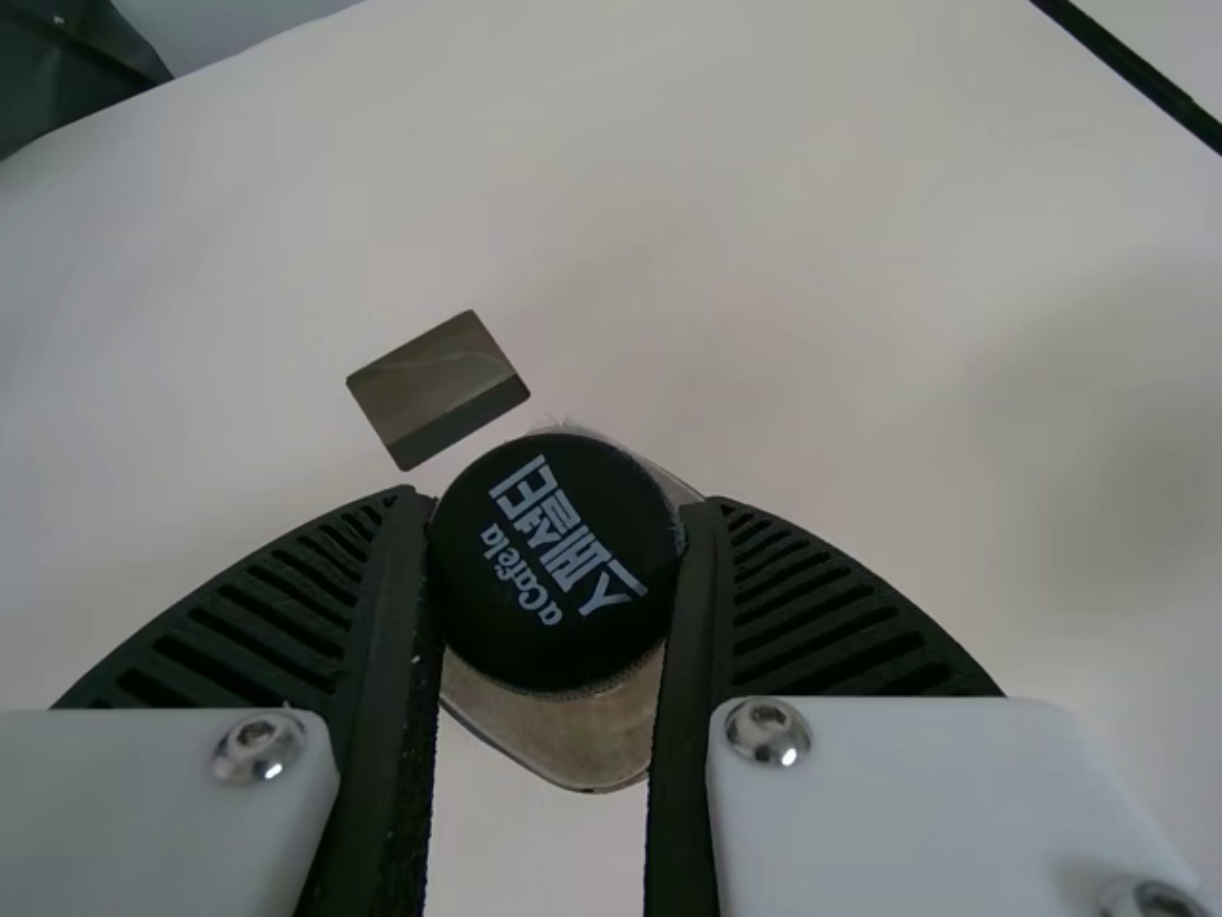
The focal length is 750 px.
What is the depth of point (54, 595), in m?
0.276
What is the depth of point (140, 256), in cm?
33.2
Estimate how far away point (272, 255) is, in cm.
33.4
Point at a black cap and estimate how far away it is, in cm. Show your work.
Location: (554, 535)
Edges: (555, 434), (555, 692)
Apparent size = 692 - 434 = 258 px
Actual size: about 3.8 cm
Distance from the camera = focal length * actual size / apparent size = 750 * 3.8 / 258 = 11.0 cm
